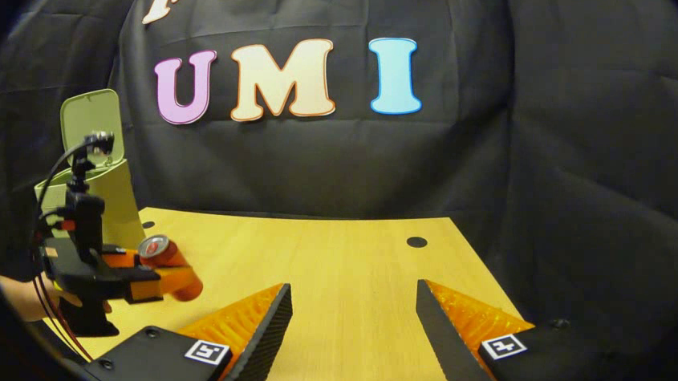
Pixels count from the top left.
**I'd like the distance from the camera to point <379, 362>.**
Around 304 mm.

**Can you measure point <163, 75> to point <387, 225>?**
Around 1060 mm.

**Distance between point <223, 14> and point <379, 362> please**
Around 1230 mm.

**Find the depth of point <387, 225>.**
Around 766 mm.

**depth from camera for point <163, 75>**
Around 785 mm.

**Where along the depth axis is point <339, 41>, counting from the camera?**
Around 743 mm.

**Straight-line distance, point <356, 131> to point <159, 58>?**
Around 900 mm.

